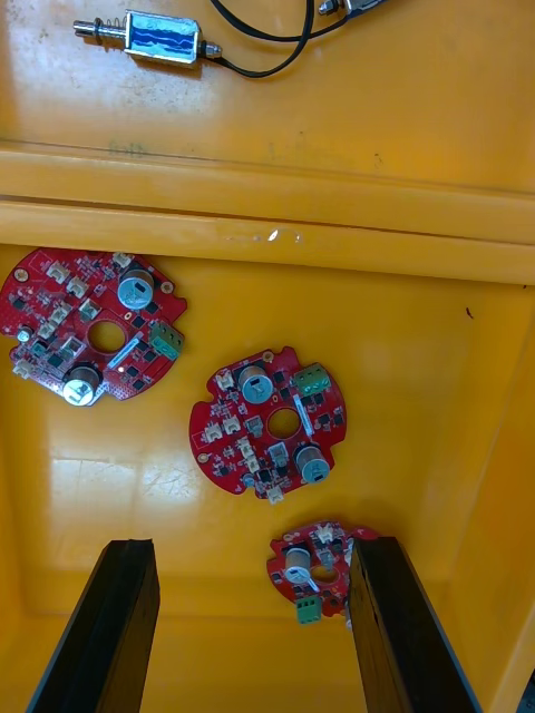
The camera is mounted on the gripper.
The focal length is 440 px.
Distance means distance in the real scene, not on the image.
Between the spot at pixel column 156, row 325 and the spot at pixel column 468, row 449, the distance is 0.206 metres.
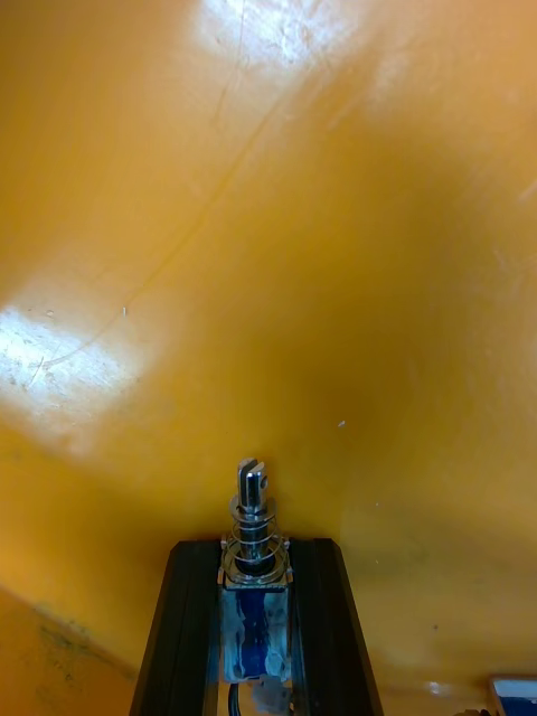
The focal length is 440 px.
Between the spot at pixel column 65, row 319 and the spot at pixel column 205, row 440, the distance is 0.035 metres.
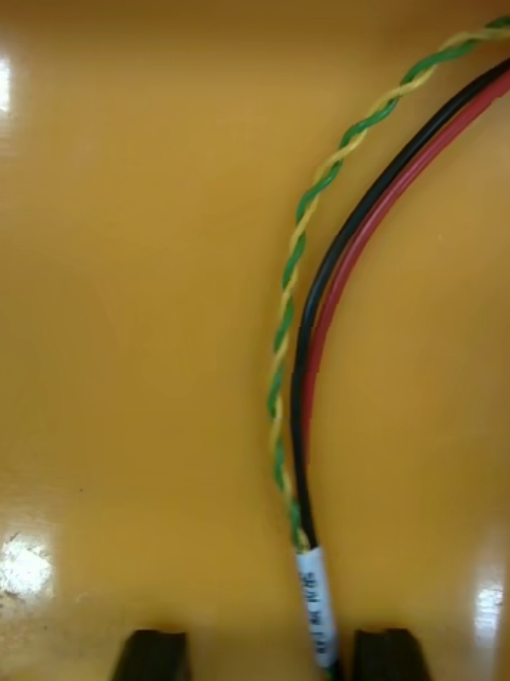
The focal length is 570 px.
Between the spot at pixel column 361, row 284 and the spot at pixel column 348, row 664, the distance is 0.069 metres.
